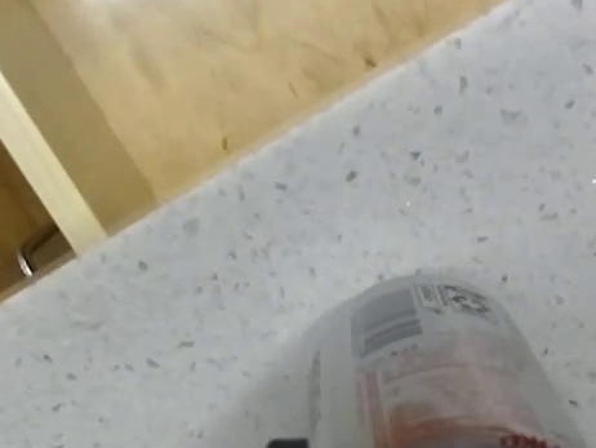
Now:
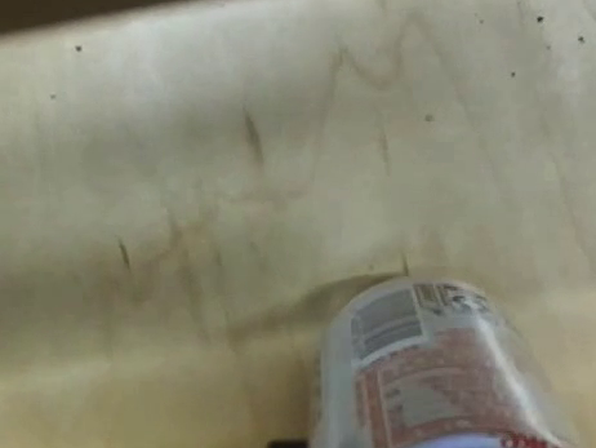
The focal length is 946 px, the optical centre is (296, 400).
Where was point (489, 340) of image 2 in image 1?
moved
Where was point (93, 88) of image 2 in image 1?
out of view
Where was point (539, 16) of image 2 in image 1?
out of view
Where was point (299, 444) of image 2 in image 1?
on the gripper
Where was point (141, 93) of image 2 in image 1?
out of view
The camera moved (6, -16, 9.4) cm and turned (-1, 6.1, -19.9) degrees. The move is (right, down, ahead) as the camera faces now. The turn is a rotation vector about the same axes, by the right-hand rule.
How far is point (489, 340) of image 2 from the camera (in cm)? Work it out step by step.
In image 1: it moved, so can't triangulate
Estimated depth ≈ 19.6 cm
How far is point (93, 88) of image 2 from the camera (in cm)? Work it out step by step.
In image 1: out of view, so can't triangulate
Estimated depth ≈ 23.6 cm
